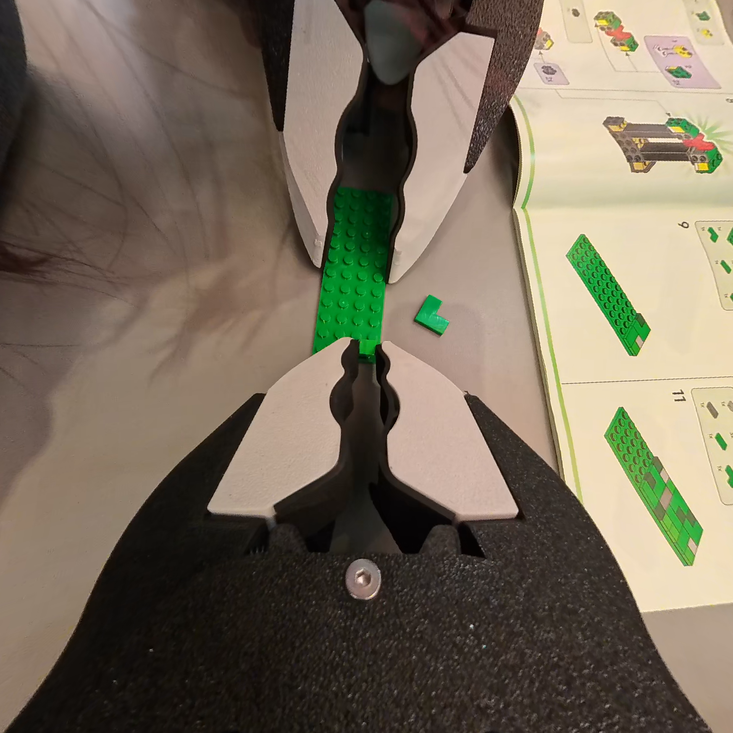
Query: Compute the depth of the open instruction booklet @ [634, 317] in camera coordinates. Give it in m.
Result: ~0.161 m
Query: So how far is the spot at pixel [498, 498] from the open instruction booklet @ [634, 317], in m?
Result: ~0.157 m
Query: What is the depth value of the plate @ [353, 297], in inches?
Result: ~6.1 in
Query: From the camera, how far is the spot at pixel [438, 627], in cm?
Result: ~4.4 cm
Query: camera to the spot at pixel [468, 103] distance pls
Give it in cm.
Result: ~11.6 cm
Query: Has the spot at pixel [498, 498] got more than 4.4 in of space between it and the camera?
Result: no
